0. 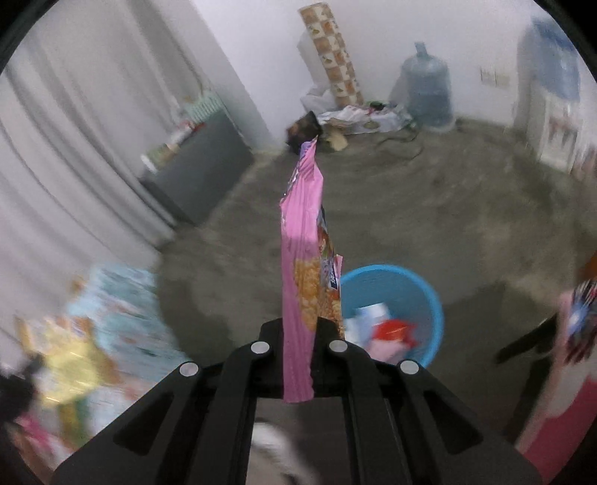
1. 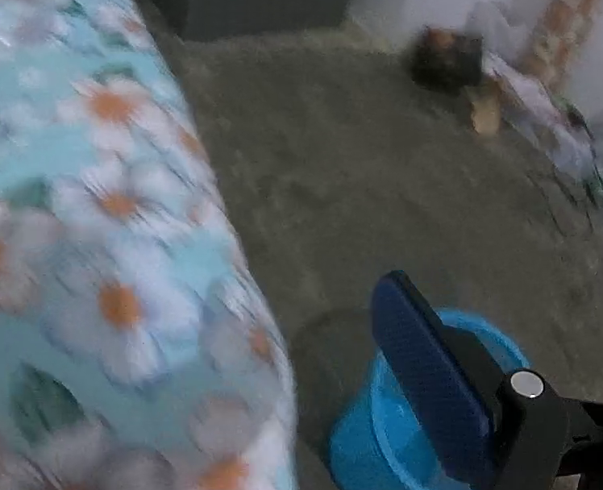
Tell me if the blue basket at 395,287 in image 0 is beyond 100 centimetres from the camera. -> no
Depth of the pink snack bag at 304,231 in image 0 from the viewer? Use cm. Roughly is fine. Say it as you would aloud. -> nine centimetres
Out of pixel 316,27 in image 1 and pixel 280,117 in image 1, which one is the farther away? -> pixel 316,27 in image 1
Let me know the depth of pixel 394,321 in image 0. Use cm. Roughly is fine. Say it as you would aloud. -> forty-nine centimetres
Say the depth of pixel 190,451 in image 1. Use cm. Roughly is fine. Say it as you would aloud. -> seventeen centimetres
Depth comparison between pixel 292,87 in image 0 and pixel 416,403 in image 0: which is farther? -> pixel 292,87 in image 0
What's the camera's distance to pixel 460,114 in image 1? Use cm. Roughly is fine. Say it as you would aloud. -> one hundred thirty-five centimetres
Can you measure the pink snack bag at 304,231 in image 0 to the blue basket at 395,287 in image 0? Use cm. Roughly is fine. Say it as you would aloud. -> forty-five centimetres
